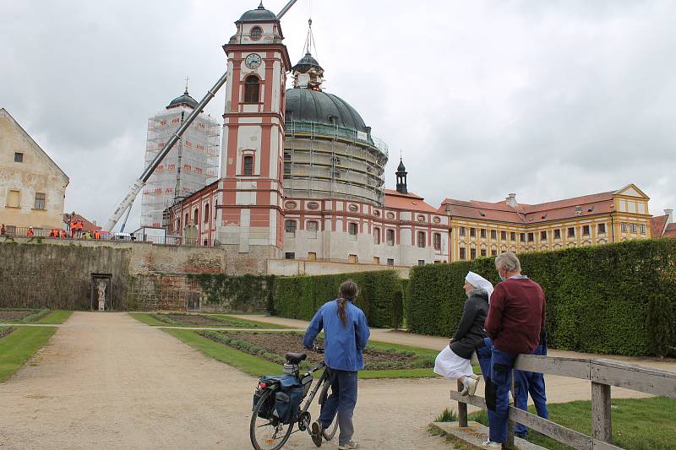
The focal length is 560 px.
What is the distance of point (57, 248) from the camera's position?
1544 inches

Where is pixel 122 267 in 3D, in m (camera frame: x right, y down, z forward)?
(-15.62, 3.06, 40.81)

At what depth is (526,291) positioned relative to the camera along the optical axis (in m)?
5.19

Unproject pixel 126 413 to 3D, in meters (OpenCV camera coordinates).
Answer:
(-2.75, 2.45, 7.32)

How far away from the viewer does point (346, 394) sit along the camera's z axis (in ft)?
19.0

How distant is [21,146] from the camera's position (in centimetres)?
4791

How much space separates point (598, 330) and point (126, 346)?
42.0 feet

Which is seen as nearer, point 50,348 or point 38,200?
point 50,348

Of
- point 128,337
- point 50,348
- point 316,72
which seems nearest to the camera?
point 50,348

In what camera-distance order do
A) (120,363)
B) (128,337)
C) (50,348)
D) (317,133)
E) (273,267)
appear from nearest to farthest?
(120,363)
(50,348)
(128,337)
(273,267)
(317,133)

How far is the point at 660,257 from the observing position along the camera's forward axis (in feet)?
45.7

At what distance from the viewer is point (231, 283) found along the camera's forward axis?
43750mm

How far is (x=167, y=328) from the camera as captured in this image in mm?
22484

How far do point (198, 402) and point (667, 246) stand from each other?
1182 centimetres

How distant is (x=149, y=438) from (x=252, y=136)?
44.0m

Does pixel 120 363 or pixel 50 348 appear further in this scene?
pixel 50 348

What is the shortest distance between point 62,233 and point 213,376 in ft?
134

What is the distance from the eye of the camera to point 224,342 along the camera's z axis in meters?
17.0

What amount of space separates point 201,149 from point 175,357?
6077cm

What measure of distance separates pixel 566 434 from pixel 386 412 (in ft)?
11.2

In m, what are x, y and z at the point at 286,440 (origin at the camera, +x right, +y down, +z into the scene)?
(-0.52, 2.14, 5.60)

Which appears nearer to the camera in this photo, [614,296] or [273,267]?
[614,296]

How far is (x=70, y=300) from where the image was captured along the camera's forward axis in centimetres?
3825
